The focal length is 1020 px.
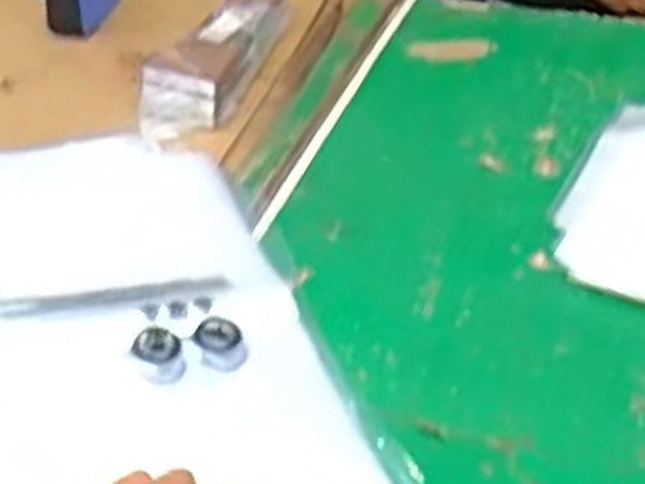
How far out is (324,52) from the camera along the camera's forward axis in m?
1.10

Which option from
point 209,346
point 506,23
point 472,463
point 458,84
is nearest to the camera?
point 472,463

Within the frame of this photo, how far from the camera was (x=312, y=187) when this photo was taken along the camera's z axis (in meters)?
0.91

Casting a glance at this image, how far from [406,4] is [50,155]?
0.50 meters

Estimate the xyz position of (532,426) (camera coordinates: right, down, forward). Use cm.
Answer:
(13.7, 12.2, 69.1)

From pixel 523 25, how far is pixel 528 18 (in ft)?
0.08

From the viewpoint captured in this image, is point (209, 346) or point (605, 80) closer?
point (209, 346)

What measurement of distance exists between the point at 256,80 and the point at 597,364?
45.9 centimetres

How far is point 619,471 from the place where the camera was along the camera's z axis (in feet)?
2.17

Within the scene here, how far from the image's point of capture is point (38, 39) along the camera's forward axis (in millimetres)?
1068

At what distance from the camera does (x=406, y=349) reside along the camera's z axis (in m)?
0.74

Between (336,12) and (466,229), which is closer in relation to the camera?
(466,229)

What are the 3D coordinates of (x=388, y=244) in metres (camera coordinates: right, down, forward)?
(0.053, 0.002, 0.845)

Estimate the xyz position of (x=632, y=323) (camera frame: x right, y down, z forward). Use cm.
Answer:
(22.5, 6.0, 77.5)

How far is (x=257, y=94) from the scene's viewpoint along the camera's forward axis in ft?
3.31

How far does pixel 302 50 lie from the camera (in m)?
1.09

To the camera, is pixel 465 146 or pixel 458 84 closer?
pixel 465 146

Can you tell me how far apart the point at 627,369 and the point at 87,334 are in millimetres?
379

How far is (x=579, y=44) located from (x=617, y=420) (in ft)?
1.80

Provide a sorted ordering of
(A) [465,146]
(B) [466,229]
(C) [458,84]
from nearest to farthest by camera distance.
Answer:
(B) [466,229], (A) [465,146], (C) [458,84]

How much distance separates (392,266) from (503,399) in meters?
0.16

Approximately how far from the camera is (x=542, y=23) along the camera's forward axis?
3.882ft

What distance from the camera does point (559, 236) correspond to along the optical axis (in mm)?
852
